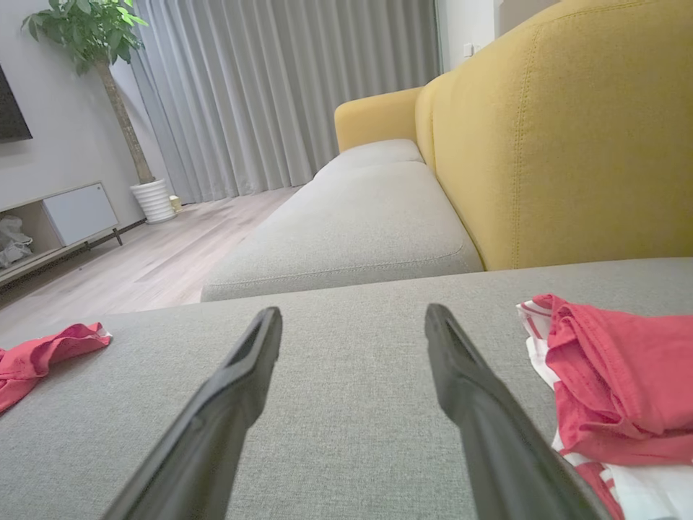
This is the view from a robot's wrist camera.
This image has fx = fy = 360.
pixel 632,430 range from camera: 17.4 centimeters.
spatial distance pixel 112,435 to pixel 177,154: 424.4 centimeters.
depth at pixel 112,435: 27.6 centimeters.
